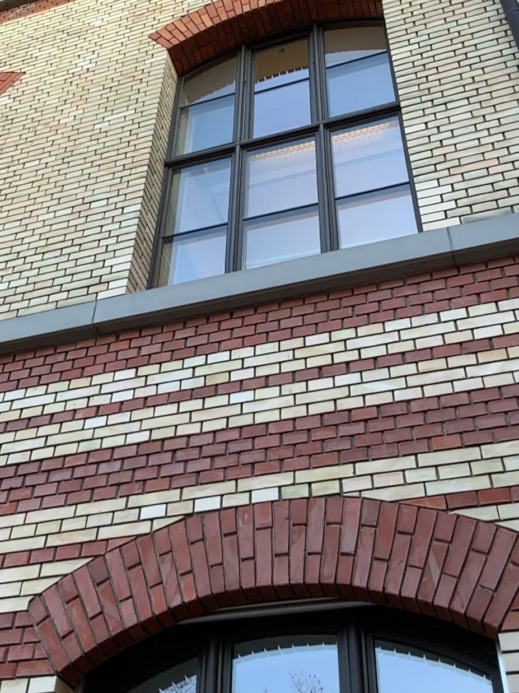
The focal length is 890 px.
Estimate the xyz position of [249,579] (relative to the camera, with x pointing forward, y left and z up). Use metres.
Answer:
(3.67, 0.04, -0.93)

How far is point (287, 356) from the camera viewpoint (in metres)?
4.39

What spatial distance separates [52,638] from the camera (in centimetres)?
377

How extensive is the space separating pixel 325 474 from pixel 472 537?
0.67m

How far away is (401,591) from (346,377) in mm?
1081

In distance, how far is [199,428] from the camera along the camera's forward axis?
168 inches

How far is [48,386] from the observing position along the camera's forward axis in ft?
15.6

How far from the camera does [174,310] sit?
4.82m

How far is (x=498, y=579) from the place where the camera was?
3.37 m

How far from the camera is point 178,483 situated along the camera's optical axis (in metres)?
4.08

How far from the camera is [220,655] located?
12.2ft

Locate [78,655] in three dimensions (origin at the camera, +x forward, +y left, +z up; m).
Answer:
(3.74, 0.75, -1.26)

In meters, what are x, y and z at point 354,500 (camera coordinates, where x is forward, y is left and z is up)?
(3.76, -0.39, -0.62)

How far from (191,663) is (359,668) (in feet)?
2.53

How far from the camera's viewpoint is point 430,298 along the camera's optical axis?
4362 millimetres

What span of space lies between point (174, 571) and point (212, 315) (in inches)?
57.1
